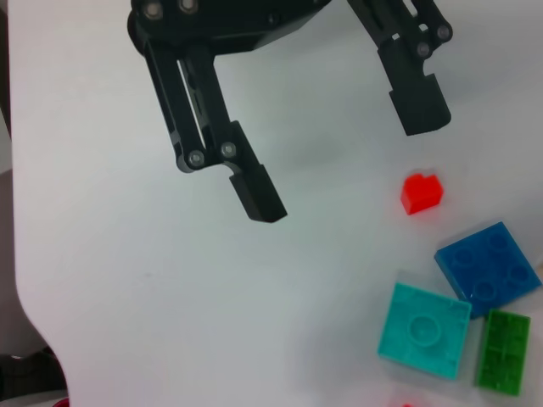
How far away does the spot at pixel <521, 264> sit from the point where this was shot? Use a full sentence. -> In this image, the depth of the spot at pixel <521, 264> is roughly 8.6 in.
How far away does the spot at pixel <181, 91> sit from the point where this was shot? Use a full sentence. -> In this image, the depth of the spot at pixel <181, 91> is roughly 6.0 in.
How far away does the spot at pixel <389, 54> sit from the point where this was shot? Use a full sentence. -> In this image, the depth of the spot at pixel <389, 54> is roughly 6.9 in.
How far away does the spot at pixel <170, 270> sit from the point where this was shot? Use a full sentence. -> In this image, the depth of the spot at pixel <170, 270> is roughly 9.8 in.
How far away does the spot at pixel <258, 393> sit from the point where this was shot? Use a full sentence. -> In this image, the depth of the spot at pixel <258, 393> is roughly 8.7 in.
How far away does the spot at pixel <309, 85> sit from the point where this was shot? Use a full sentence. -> In this image, the depth of the spot at pixel <309, 85> is roughly 10.9 in.
